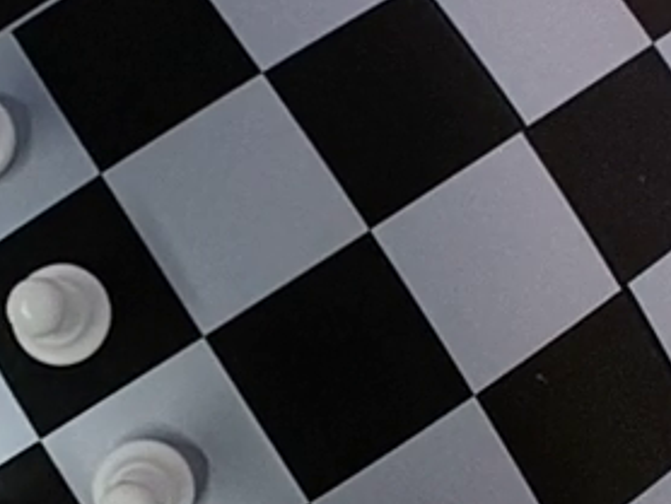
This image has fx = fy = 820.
Q1. Distance of pixel (59,261) from the lens? Report lengths in centimeters. Round it. Write numbers in words.
A1. Thirteen centimetres.

Q2. More than 10 centimetres between the camera and pixel (604,157)? Write 1 for yes and 0 for no.
A2. 1

Q3. Find the real distance, not the image one, between pixel (37,239) and pixel (450,307). Report lengths in centimeters. Round it. Write numbers in words.
A3. Seven centimetres.

Q4. Let me know the depth of pixel (450,307). Report lengths in centimeters. Round it. Write numbers in words.
A4. Thirteen centimetres.

Q5. how far away is pixel (54,232) from the camera in this shot
Report lengths in centimeters. Round it. Write numbers in words.
A5. Thirteen centimetres.

Q6. From where this photo was taken, how far away is pixel (1,490)? Report lengths in centimeters. Round it. Write numbers in words.
A6. Twelve centimetres.

Q7. distance from camera to pixel (37,239)? Report lengths in centimeters. Round it. Write numbers in words.
A7. Thirteen centimetres.

Q8. Please compute the straight-line distance between pixel (604,157) and pixel (1,490). Report lengths in centimeters. Round it. Write numbers in words.
A8. Twelve centimetres.

